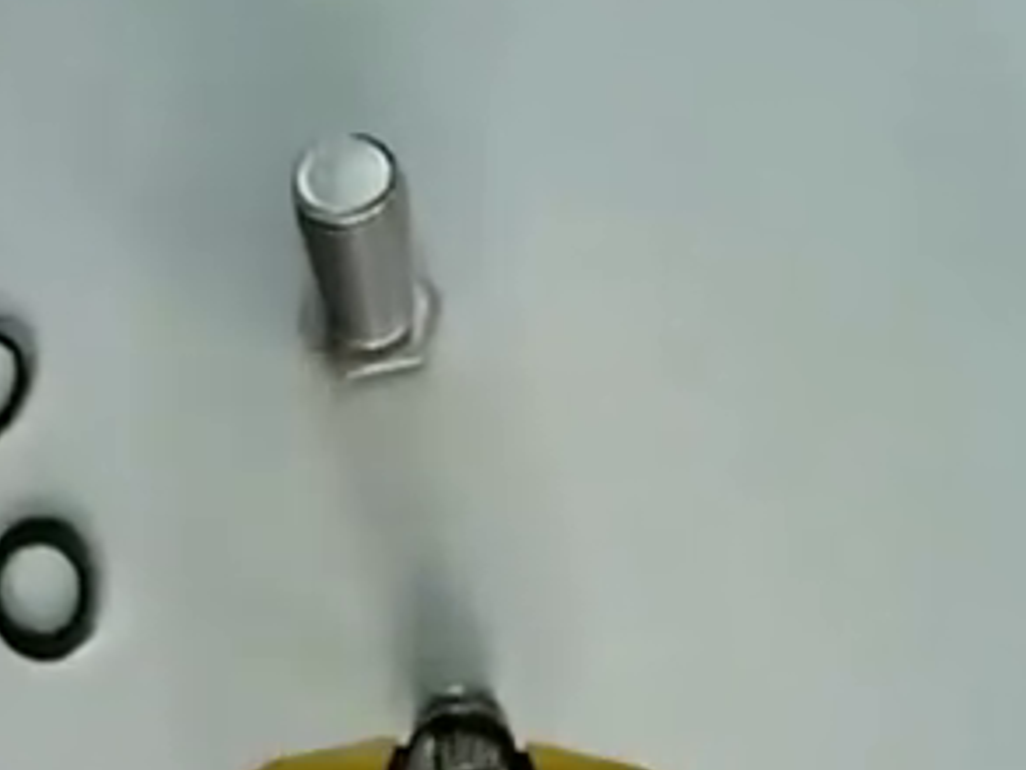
[INFO] true width of the large silver bolt at (376, 309): 1.9 cm
[INFO] 3D distance between the small washer at (40, 533) and the large silver bolt at (376, 309): 10.1 cm
[INFO] depth at the large silver bolt at (376, 309): 14.8 cm
